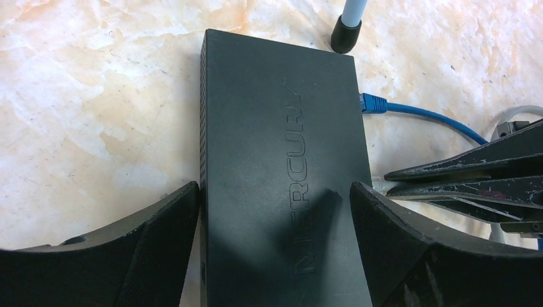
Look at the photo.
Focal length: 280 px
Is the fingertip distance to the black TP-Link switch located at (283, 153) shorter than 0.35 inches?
Nope
